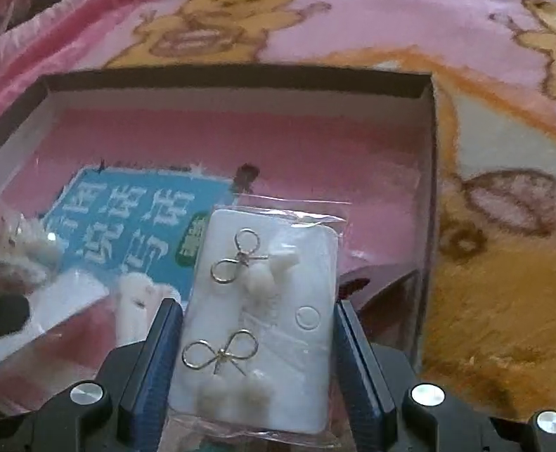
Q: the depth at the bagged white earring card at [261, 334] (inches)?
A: about 4.3 in
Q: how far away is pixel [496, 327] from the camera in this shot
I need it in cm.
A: about 16.7 cm
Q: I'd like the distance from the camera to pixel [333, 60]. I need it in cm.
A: about 30.7 cm
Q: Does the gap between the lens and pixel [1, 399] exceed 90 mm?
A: yep
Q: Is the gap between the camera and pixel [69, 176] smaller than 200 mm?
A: nope
